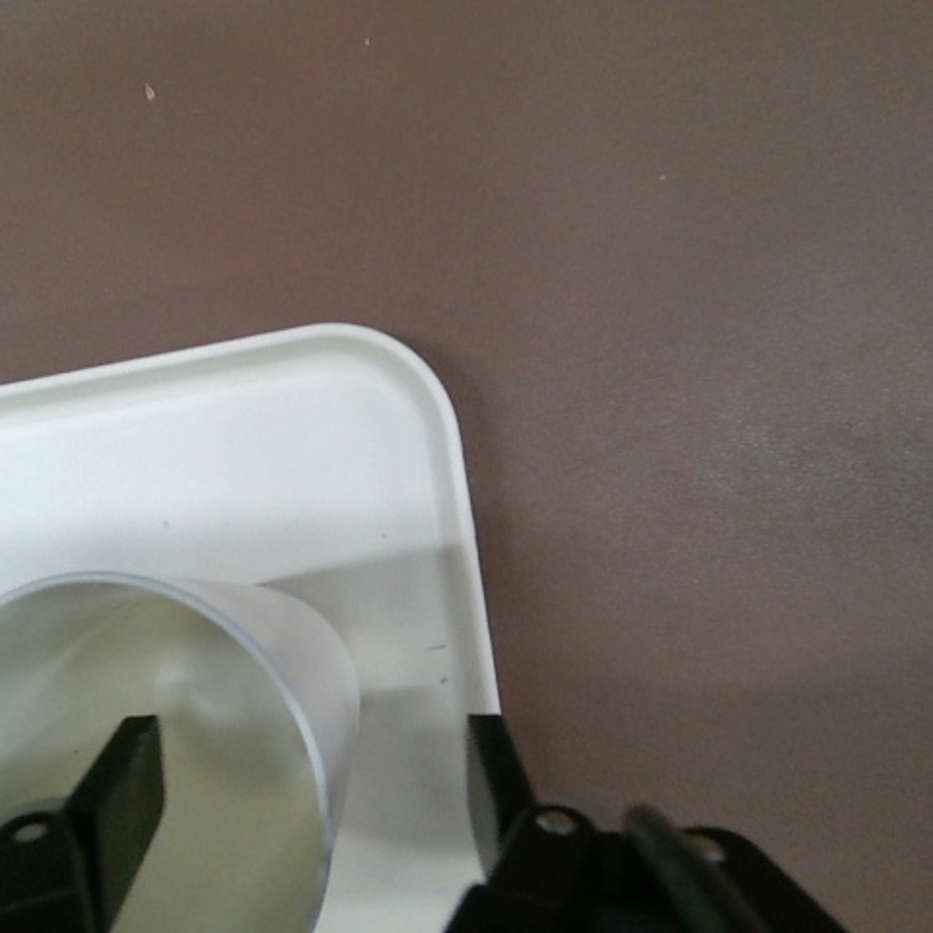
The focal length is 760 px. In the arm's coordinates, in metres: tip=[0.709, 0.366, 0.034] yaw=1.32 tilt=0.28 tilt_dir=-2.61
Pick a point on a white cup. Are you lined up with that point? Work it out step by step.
White cup: pixel (282, 747)
Going straight down, the gripper lands at: (342, 706)
Offset right in the picture ≈ -0.014 m
Offset up in the picture ≈ -0.009 m
Picture right, in the arm's axes = (cos(yaw), sin(yaw)) = (cos(1.32), sin(1.32)) = (0.248, 0.969)
Picture up, in the arm's axes = (-sin(yaw), cos(yaw)) = (-0.969, 0.248)
Move = offset right × picture right + offset up × picture up = -0.014 × (0.248, 0.969) + (-0.009) × (-0.969, 0.248) = (0.005, -0.016) m
Goal = tip + move = (0.709, 0.366) + (0.005, -0.016) = (0.714, 0.350) m
Distance to move = √(0.005² + (-0.016)²) = 0.017 m
Lined up (within 0.02 m)? 0.017 < 0.02, so yes
